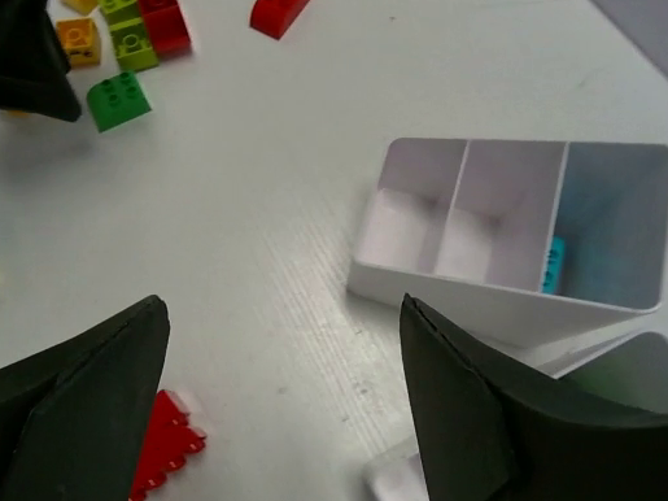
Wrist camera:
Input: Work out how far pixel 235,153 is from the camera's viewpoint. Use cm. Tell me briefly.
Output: Around 41.0 cm.
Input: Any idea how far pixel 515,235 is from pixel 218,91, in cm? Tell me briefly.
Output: 26.8 cm
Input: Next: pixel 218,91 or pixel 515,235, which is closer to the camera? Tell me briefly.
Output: Pixel 515,235, it seems.
